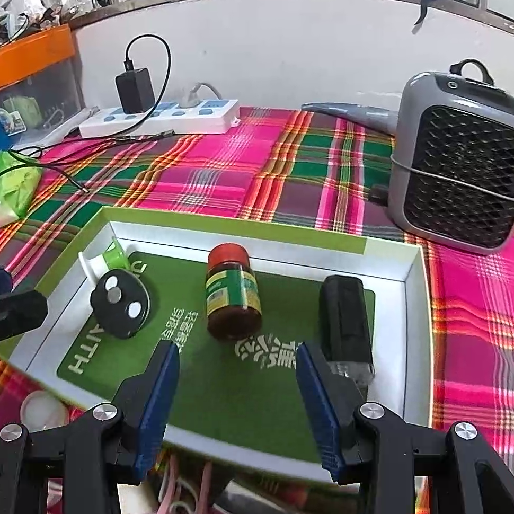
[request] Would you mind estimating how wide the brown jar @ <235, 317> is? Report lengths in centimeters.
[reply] 2.9 centimeters
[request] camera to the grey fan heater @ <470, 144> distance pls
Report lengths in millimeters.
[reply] 162 millimeters
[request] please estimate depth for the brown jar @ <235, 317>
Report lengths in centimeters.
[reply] 17.3 centimeters
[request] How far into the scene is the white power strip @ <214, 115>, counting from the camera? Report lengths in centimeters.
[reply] 38.8 centimeters
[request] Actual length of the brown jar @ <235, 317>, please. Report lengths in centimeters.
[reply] 6.0 centimeters
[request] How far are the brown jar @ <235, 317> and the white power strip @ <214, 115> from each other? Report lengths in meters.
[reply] 0.310 meters
